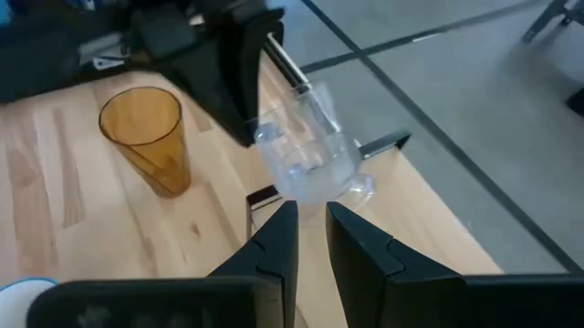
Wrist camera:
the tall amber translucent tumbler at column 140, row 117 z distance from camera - 382 mm.
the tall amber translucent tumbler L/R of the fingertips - Left.
